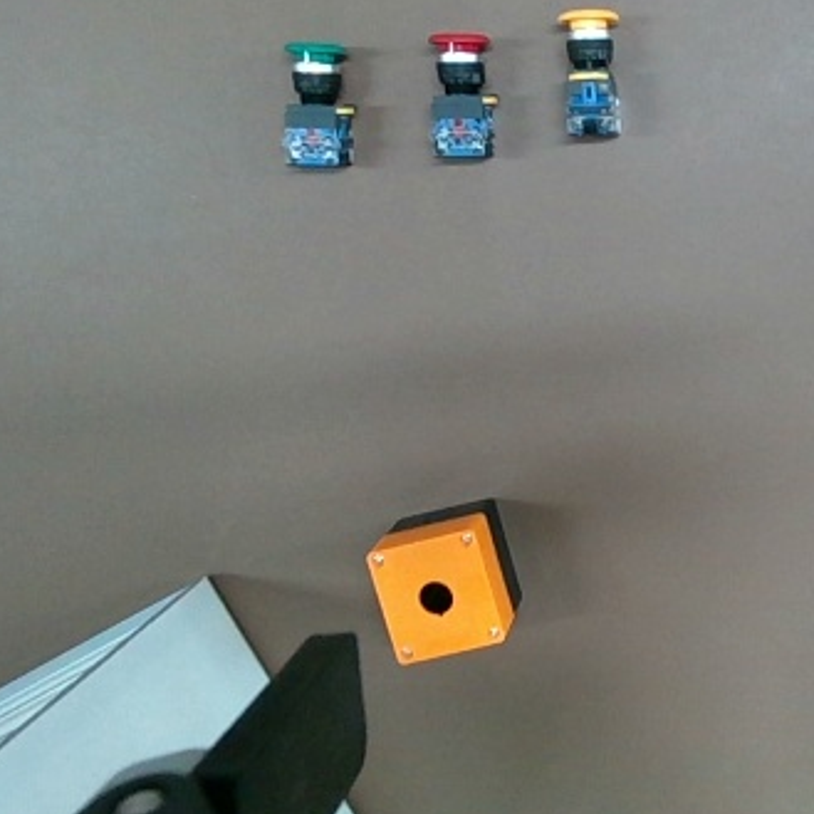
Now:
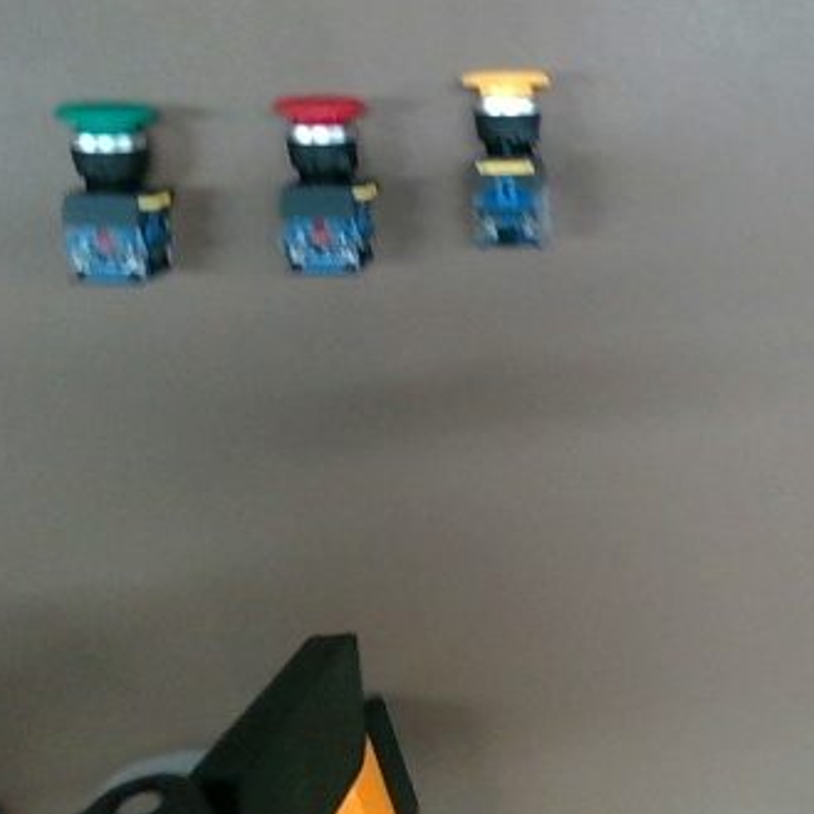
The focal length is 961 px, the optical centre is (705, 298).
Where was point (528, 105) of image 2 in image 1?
[603, 33]
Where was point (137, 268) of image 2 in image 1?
[332, 157]
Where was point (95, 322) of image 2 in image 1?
[298, 205]
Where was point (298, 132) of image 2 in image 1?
[444, 57]
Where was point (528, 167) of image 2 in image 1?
[604, 76]
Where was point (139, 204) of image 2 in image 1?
[336, 110]
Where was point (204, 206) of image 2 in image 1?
[377, 119]
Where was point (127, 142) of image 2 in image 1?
[329, 68]
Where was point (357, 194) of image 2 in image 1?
[485, 100]
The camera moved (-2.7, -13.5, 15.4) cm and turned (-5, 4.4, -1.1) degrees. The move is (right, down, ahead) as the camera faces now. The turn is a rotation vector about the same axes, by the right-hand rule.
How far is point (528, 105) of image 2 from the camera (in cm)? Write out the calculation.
In image 1: (603, 33)
Lens distortion: small
With the camera's turn undone = (603, 33) rotated by (5, -4.4, 1.1) degrees = (530, -66)
Disparity in y = -66 - 105 = -171 px
Pixels from centre = -66 - 298 = -364 px
Depth = (focal length * move down - pixels from centre * move ahead) / disparity = (961 * (-13.5) - (-364) * 15.4) / (-171) = (-12973.5 - (-5605.6)) / (-171) = -7367.9 / (-171) = 43.1 cm
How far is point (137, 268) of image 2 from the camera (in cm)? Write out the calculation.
In image 1: (332, 157)
Lens distortion: small
With the camera's turn undone = (332, 157) rotated by (5, -4.4, 1.1) degrees = (241, 55)
Disparity in y = 55 - 268 = -213 px
Pixels from centre = 55 - 298 = -243 px
Depth = (focal length * move down - pixels from centre * move ahead) / disparity = (961 * (-13.5) - (-243) * 15.4) / (-213) = (-12973.5 - (-3742.2)) / (-213) = -9231.3 / (-213) = 43.3 cm
